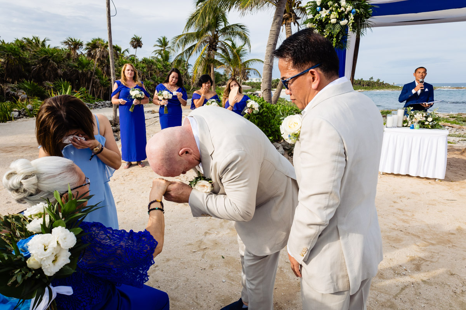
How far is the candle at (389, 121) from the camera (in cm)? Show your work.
Opposite edges: (390, 114), (389, 127)
Actual size ≈ 33.4 cm
Size in the image = sqrt((390 - 389)^2 + (127 - 114)^2) = 13 px
Focal length ≈ 280 px
Depth = focal length * actual size / size in the image = 280 * 33.4 / 13 = 719.4 cm
